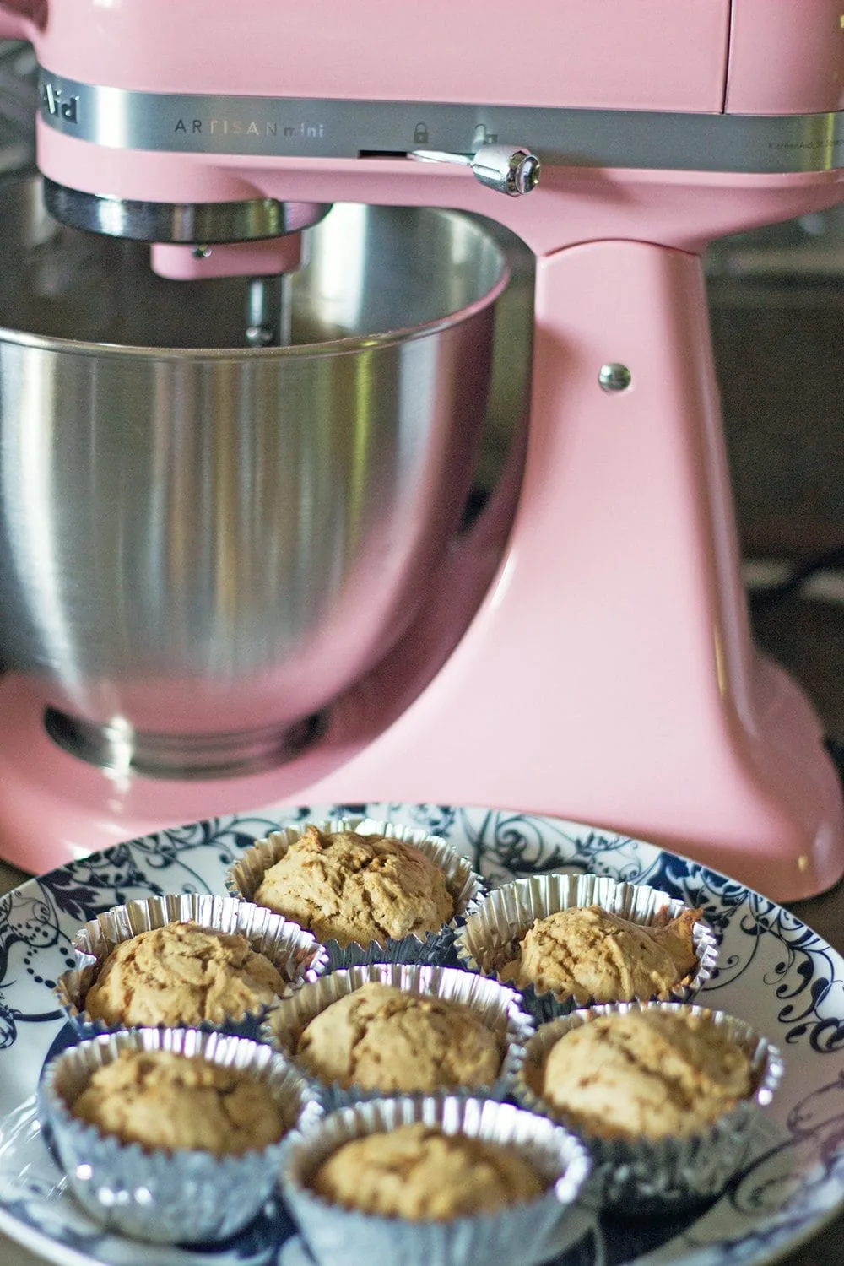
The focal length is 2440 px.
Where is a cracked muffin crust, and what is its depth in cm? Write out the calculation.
Position in the image: (424, 1176)
Opposite edges: (316, 1174), (540, 1179)
Apparent size = √((540 - 316)² + (1179 - 1174)²) = 224 px
True size ≈ 6.0 cm
Distance from the camera = focal length × true size / apparent size = 2440 × 6.0 / 224 = 65.4 cm
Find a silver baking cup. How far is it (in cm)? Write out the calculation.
Position in the image: (162, 1172)
Opposite edges: (53, 1139), (314, 1119)
Apparent size = √((314 - 53)² + (1139 - 1119)²) = 262 px
True size ≈ 7.1 cm
Distance from the camera = focal length × true size / apparent size = 2440 × 7.1 / 262 = 66.1 cm
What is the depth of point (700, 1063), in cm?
69.2
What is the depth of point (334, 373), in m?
0.78
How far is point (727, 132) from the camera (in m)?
0.76
